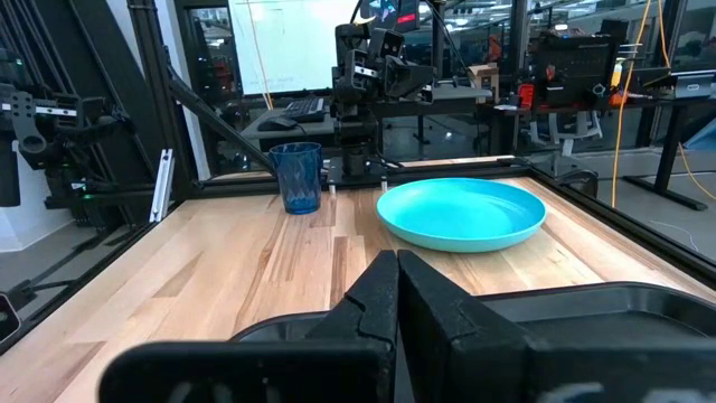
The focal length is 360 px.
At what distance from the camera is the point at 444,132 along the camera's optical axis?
11.707 feet

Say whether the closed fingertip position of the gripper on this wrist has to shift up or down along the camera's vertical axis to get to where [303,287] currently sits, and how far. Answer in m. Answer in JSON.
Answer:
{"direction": "down", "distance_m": 0.081}

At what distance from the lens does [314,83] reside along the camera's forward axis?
3100 millimetres

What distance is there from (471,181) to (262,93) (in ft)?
9.378

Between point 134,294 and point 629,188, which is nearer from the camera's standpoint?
point 134,294

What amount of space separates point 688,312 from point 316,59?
121.30 inches

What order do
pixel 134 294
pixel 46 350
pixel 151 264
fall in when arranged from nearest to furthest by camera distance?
pixel 46 350, pixel 134 294, pixel 151 264

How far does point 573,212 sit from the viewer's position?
589 millimetres

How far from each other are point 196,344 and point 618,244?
0.575 m

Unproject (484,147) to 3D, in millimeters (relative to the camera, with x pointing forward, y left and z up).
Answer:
(3325, -1096, 513)

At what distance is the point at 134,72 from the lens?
2.715m

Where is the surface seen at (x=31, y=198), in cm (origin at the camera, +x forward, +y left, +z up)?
(263.9, 245.5, 3.2)

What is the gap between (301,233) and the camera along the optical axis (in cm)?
57.3

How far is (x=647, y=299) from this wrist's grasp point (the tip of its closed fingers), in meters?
0.368

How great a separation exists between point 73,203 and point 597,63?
8.188ft

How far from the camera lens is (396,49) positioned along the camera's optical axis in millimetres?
603

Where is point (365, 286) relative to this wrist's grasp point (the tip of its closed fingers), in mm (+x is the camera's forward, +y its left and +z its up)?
(-31, 11, 1)

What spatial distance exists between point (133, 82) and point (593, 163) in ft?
12.906

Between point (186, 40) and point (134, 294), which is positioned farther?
point (186, 40)

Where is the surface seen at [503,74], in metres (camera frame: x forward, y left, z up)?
(2.958, -1.134, 1.054)

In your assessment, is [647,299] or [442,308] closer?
[442,308]

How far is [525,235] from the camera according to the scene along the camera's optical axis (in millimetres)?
478

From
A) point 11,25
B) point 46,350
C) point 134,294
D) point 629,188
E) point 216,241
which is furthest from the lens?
point 629,188

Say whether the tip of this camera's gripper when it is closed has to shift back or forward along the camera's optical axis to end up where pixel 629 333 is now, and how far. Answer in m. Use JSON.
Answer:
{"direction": "forward", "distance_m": 0.221}

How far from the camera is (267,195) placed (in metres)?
0.758

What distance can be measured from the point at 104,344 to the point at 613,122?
13.197 ft

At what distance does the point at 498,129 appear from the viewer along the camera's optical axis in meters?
3.102
